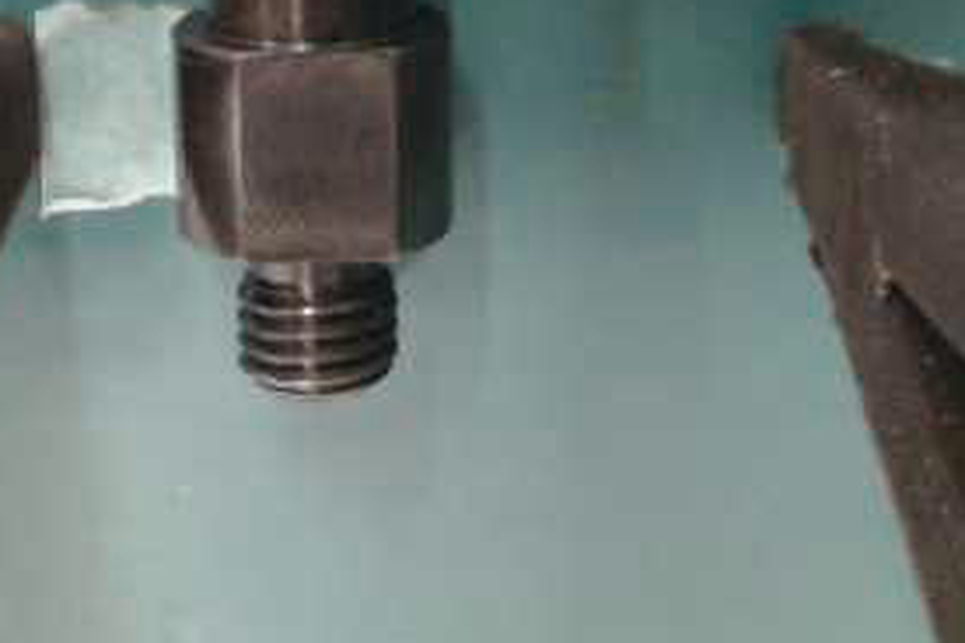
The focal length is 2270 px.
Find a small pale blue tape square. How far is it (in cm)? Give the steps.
Pixel: (110, 106)
Endpoints: (110, 5), (110, 207)
Size in pixels = 207 - 5 = 202 px
Real size: about 1.6 cm
Distance = focal length * real size / size in pixels = 2270 * 1.6 / 202 = 18.0 cm
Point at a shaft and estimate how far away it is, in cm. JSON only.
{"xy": [305, 54], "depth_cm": 15.8}
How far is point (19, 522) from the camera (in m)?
0.18
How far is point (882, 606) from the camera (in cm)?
18.9
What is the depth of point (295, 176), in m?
0.16
